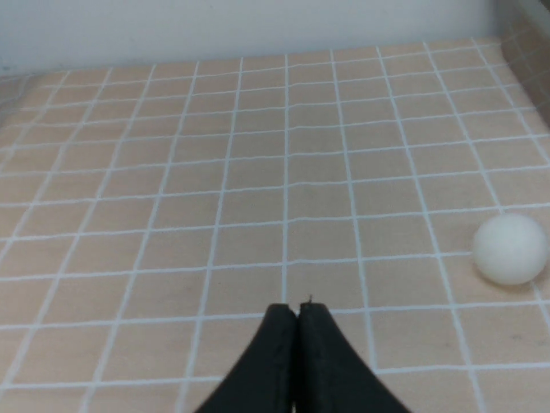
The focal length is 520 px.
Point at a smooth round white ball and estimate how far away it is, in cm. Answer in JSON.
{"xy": [511, 248], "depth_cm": 27.2}
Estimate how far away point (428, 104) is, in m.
0.444
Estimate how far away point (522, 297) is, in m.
0.289
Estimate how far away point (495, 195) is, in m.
0.351
